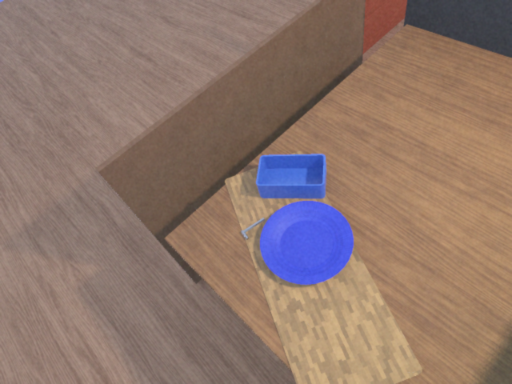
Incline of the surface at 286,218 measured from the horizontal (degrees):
22
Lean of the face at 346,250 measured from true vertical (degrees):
66
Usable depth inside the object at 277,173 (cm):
6
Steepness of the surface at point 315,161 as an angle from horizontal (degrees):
90
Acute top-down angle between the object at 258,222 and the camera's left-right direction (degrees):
32
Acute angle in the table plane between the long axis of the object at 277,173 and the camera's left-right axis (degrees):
8
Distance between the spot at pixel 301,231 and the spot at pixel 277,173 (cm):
21
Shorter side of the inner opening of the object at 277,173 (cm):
10
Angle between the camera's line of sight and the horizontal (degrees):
54
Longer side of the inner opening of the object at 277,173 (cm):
17
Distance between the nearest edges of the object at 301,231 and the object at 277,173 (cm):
2
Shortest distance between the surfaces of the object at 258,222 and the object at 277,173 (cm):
7
